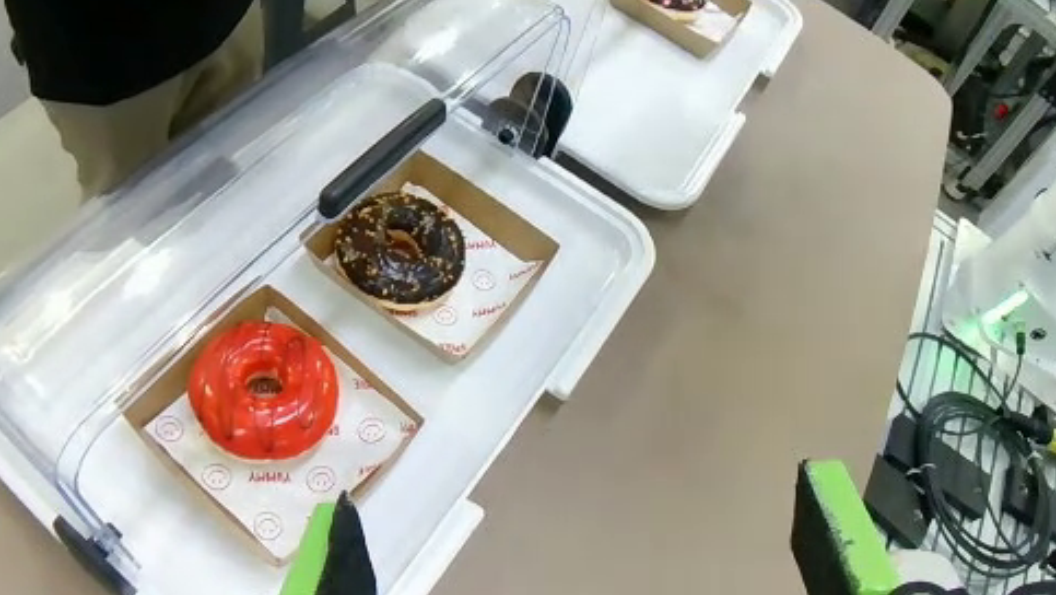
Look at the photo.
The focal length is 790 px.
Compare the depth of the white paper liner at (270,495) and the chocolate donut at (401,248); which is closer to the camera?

Of the white paper liner at (270,495) and the chocolate donut at (401,248), the camera is closer to the white paper liner.

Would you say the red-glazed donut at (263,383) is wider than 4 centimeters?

Yes

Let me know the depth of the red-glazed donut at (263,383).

The red-glazed donut at (263,383) appears at a camera distance of 50.0 centimeters.

